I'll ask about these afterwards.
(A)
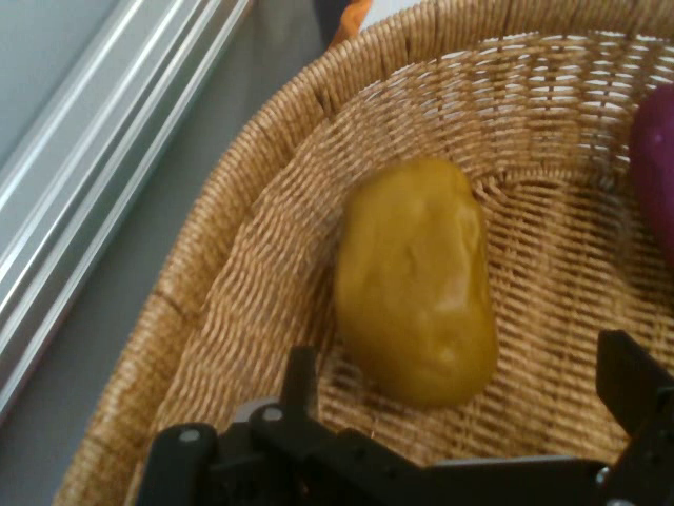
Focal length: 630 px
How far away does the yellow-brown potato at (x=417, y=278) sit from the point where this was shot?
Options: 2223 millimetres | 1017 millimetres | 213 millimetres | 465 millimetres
213 millimetres
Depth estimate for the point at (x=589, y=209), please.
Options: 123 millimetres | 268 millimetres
268 millimetres
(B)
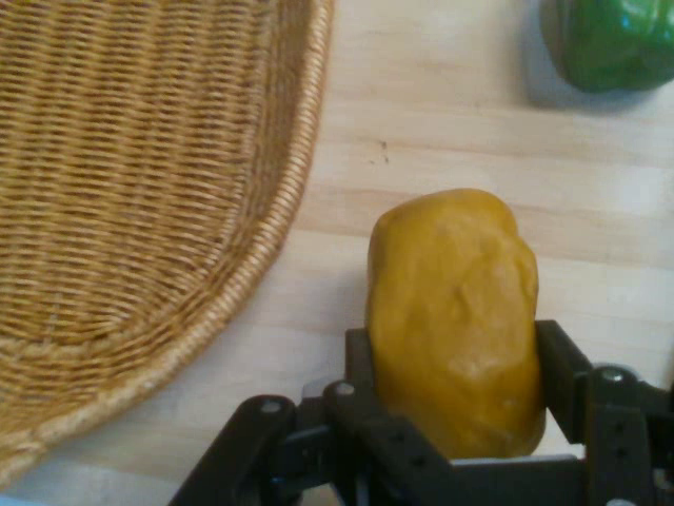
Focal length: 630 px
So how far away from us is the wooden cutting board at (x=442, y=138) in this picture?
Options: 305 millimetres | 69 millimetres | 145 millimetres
305 millimetres
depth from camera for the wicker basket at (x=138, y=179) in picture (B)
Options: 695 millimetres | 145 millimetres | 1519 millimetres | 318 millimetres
318 millimetres
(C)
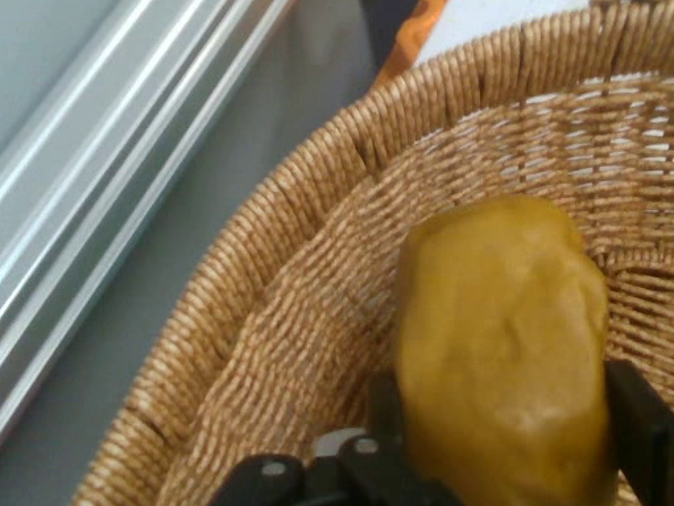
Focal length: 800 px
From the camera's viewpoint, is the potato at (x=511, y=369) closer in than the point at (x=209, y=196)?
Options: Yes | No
Yes
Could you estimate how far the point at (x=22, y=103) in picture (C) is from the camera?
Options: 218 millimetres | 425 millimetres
425 millimetres
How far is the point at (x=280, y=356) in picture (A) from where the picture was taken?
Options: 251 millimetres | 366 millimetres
251 millimetres
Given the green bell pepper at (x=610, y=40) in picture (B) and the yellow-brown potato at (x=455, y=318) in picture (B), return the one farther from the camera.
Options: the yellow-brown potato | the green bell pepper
the green bell pepper
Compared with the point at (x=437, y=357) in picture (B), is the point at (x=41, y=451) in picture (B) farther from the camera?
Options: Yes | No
Yes
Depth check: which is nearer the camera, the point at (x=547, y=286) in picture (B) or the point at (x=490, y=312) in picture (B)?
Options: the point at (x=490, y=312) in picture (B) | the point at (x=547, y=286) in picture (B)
the point at (x=490, y=312) in picture (B)
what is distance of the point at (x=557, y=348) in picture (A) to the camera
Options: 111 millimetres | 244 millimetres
244 millimetres
